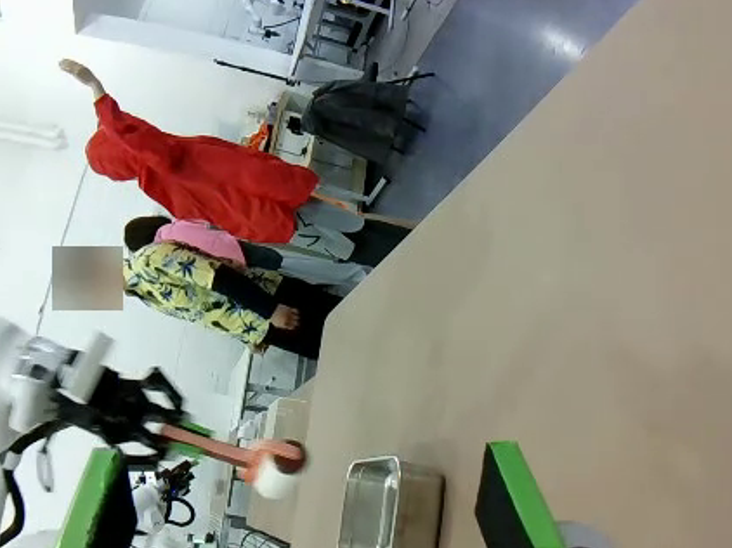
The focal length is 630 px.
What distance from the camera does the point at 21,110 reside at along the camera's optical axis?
4092 mm

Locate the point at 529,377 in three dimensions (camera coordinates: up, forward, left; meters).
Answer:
(-0.090, 0.538, -0.145)

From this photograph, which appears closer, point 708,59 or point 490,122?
point 708,59

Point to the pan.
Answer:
(392, 515)

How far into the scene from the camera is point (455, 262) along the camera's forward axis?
2.473 feet

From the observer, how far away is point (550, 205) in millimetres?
572

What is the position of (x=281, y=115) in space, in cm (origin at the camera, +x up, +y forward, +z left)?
(107.2, 411.7, 55.6)

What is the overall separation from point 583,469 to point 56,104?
4.588m

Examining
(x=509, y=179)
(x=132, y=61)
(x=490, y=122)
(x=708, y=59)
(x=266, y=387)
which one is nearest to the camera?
(x=708, y=59)

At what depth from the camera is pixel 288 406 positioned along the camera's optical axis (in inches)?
87.40

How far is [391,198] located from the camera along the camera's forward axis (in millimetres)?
4079

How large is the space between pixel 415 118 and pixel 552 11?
65.78 inches

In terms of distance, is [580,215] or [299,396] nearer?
[580,215]

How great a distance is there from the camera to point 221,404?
4.591 m

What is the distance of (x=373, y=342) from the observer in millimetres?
997

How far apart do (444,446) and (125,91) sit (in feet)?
13.206

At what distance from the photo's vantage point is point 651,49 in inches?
17.99

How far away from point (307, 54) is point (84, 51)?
5.208ft
